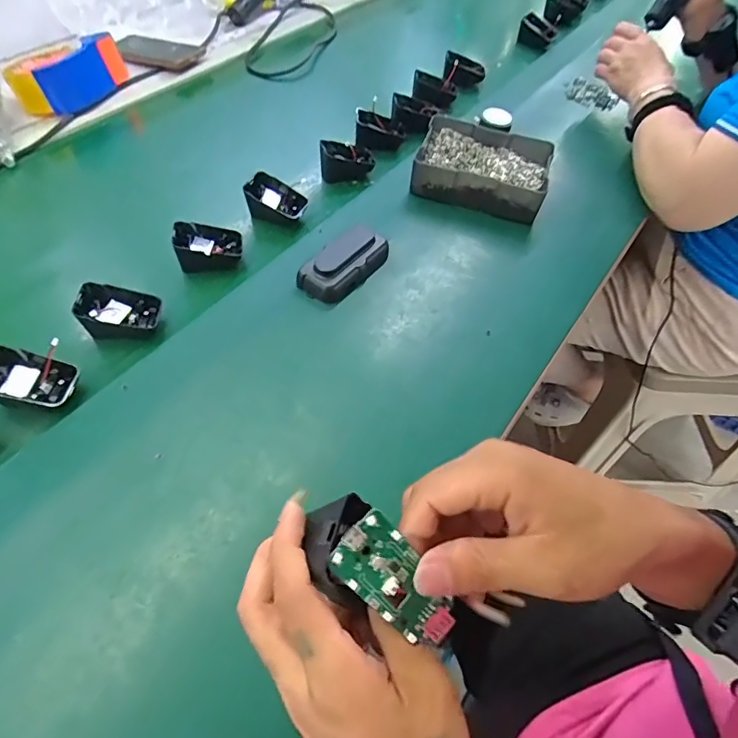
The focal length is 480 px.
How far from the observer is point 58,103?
0.679 metres

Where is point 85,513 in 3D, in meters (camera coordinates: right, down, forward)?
(-0.210, 0.107, 0.358)

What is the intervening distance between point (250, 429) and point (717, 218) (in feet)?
1.960

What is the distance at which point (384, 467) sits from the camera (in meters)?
0.413

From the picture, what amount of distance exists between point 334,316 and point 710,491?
3.172 feet

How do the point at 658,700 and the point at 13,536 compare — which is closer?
the point at 13,536

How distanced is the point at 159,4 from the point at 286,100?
0.322m

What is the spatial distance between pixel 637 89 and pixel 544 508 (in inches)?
27.17

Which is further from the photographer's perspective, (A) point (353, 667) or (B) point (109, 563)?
(B) point (109, 563)

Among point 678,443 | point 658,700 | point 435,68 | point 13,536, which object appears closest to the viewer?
point 13,536

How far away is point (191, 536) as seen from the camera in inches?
13.87

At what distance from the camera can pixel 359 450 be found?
416 millimetres

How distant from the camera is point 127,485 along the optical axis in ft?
1.216

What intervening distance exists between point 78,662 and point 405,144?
654 millimetres

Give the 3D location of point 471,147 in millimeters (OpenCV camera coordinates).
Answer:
(133, -287, 626)

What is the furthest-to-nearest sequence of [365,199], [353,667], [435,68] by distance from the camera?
[435,68] → [365,199] → [353,667]

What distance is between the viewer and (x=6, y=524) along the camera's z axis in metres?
0.353

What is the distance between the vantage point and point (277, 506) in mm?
374

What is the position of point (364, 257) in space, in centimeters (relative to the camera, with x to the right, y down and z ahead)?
(-0.5, -11.4, 49.9)

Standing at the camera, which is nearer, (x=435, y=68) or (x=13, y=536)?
(x=13, y=536)

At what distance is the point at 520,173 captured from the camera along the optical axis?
0.595 metres

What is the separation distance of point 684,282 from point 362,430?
21.75 inches

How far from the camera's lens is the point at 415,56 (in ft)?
3.541
